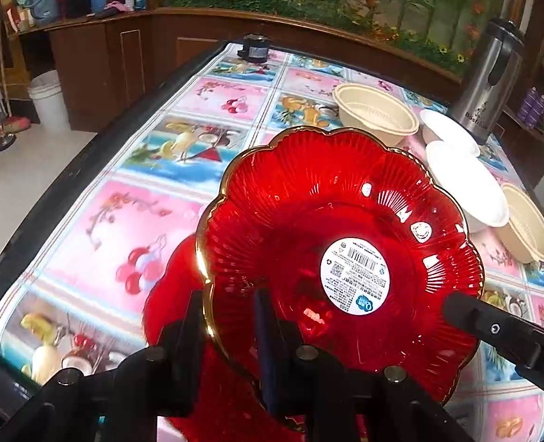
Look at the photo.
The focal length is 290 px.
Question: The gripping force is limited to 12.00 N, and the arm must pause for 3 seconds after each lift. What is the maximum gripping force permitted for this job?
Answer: The maximum permitted gripping force is 12.00 N.

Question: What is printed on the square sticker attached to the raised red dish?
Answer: The sticker is round, with a barcode and text.

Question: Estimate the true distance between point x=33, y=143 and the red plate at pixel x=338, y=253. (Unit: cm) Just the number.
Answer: 203.0

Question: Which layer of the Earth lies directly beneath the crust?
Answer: The mantle lies directly beneath the Earth's crust.

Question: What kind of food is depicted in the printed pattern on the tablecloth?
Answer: Fruit

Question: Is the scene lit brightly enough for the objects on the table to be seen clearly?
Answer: Yes, the scene is bright enough for the objects on the table to be seen clearly.

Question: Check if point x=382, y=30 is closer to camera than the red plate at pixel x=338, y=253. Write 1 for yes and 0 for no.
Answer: 0

